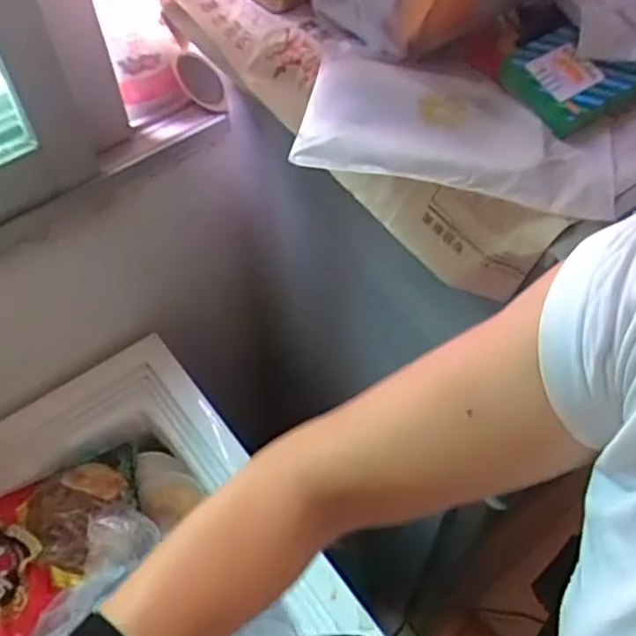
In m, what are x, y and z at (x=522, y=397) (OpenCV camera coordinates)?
(0.094, 0.037, 0.309)

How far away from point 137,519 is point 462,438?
581mm

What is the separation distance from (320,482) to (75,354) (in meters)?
0.621

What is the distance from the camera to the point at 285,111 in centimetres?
54.4

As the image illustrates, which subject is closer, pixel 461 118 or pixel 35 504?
pixel 461 118

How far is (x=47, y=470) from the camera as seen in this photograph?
2.915ft

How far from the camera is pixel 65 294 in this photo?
0.836m

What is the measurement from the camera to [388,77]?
483 millimetres

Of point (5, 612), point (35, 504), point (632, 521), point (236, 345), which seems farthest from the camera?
point (236, 345)

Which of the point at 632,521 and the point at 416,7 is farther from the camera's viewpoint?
the point at 416,7

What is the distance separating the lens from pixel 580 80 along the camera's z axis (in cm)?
46.0

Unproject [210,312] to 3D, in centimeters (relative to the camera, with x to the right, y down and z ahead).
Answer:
(-16.1, -0.9, 100.6)

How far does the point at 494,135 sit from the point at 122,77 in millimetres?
545

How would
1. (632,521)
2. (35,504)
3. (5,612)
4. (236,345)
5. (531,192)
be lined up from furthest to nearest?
(236,345) → (35,504) → (5,612) → (531,192) → (632,521)

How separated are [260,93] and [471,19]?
17.4 cm

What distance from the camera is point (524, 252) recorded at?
0.424 m

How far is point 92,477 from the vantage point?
0.869 m

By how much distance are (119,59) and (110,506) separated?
0.544 meters

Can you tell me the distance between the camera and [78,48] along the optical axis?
71.2 cm

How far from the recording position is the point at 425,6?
0.447 metres

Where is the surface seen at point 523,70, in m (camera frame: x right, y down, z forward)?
(0.140, -0.169, 0.457)

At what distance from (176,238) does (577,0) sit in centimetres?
58.1

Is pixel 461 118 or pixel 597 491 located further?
pixel 461 118
